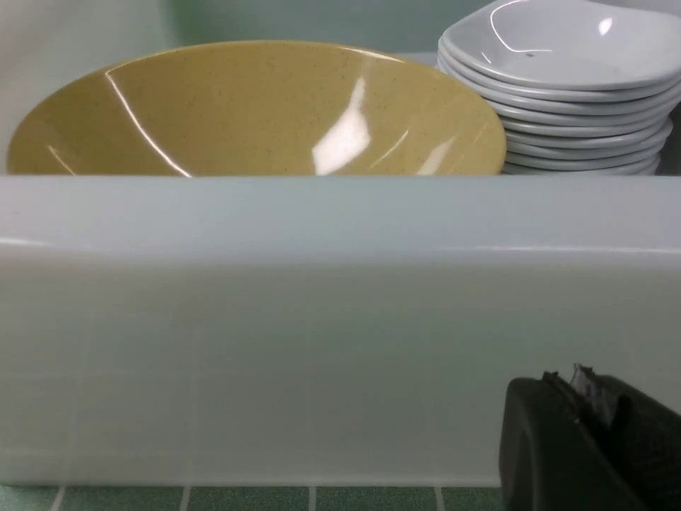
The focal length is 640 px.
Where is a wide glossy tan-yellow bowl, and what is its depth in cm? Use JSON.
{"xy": [252, 107], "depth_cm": 37.0}
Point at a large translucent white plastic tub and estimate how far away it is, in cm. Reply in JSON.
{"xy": [271, 331], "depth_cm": 15.3}
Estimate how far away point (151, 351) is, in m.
0.16
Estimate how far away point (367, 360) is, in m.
0.16
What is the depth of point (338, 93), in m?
0.37
